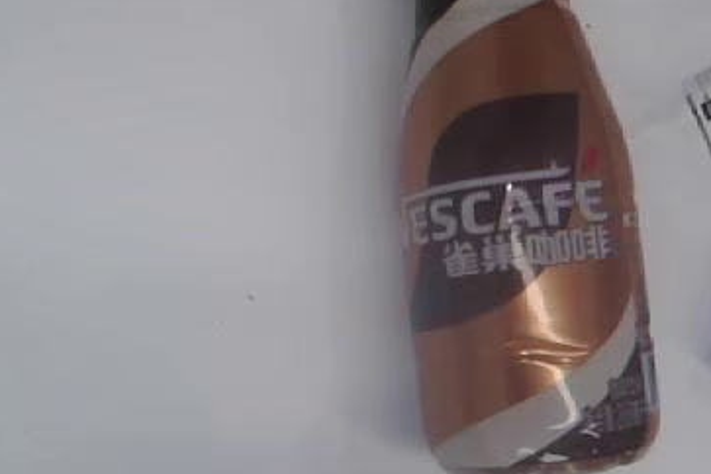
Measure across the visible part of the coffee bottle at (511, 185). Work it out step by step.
Physical size ≈ 5.4 cm
Edges: (401, 198), (632, 171)
Size in the image = sqrt((632 - 401)^2 + (198 - 171)^2) = 233 px
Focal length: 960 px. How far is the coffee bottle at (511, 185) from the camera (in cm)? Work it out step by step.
Depth = focal length * physical size / size in the image = 960 * 5.4 / 233 = 22.2 cm
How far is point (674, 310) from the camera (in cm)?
27.8
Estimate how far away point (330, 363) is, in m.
0.264
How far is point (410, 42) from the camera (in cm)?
26.4
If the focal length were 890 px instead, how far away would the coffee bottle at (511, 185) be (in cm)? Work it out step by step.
Depth = focal length * physical size / size in the image = 890 * 5.4 / 233 = 20.6 cm
